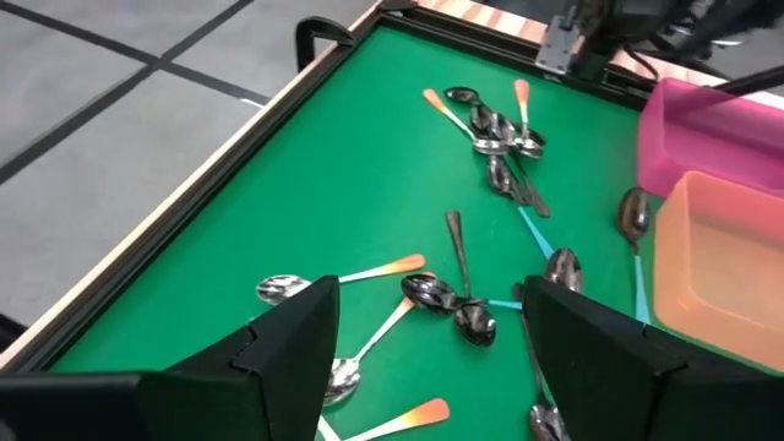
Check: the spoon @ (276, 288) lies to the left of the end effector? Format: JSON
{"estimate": true}
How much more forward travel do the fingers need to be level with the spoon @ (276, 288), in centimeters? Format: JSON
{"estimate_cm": 23}
